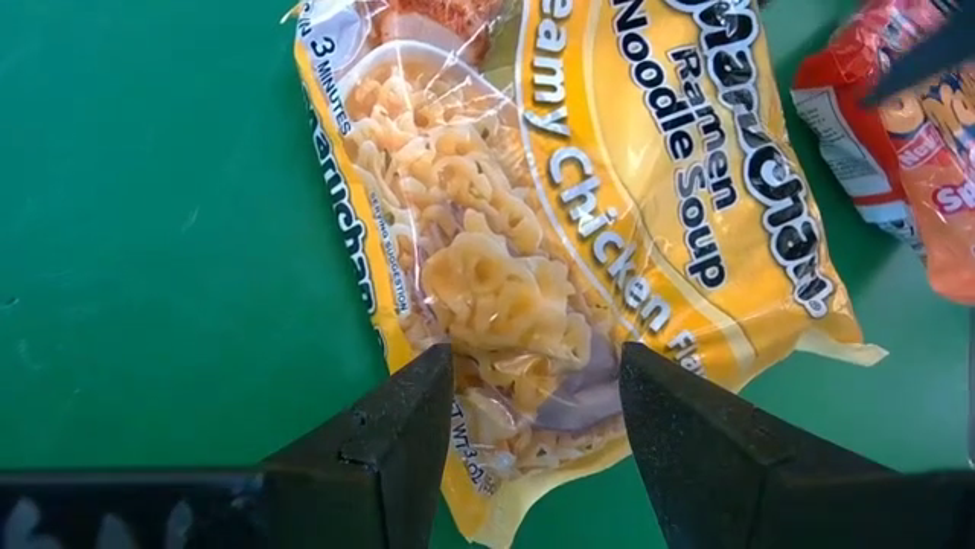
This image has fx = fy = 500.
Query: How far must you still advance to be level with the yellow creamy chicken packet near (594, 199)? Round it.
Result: 2 centimeters.
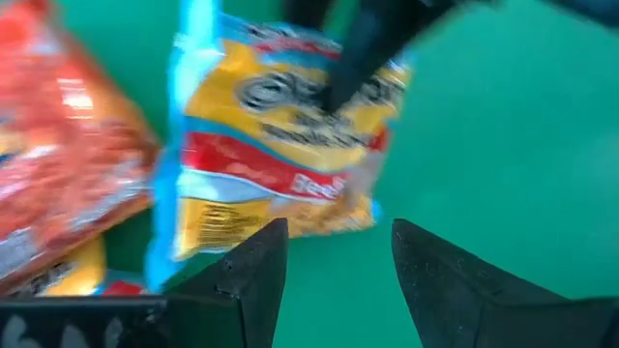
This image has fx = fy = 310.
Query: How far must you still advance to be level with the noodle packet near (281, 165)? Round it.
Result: 3 centimeters.
